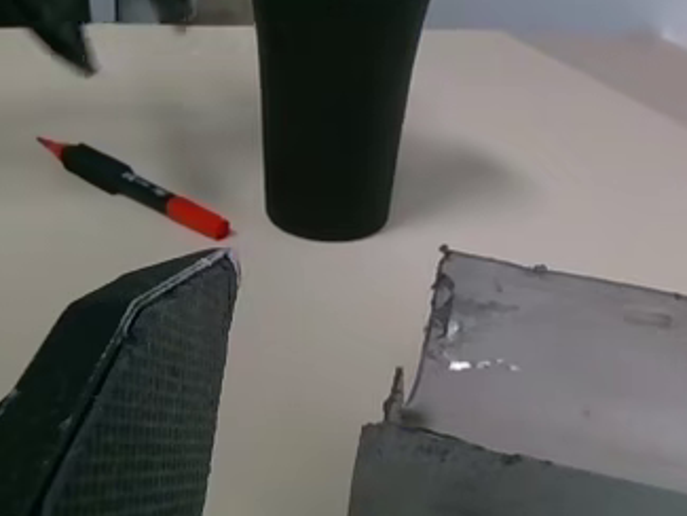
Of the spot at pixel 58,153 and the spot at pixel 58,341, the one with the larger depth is the spot at pixel 58,153.
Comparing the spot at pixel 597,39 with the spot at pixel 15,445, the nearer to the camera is the spot at pixel 15,445.
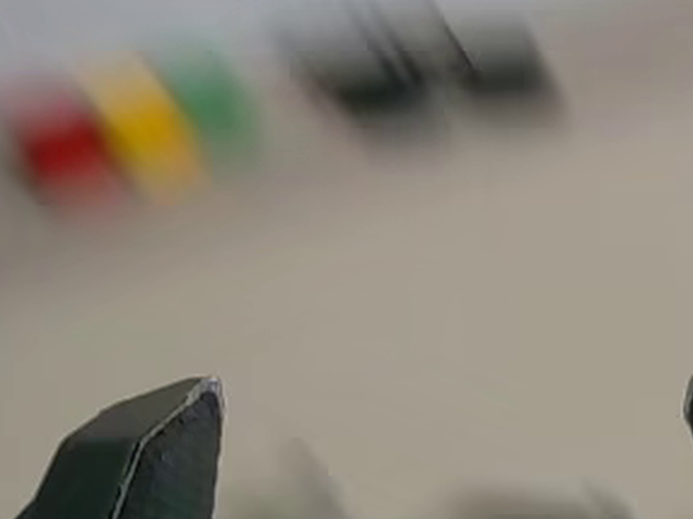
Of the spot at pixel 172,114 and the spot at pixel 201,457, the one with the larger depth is the spot at pixel 172,114.
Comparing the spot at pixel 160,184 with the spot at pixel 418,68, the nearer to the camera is the spot at pixel 160,184.
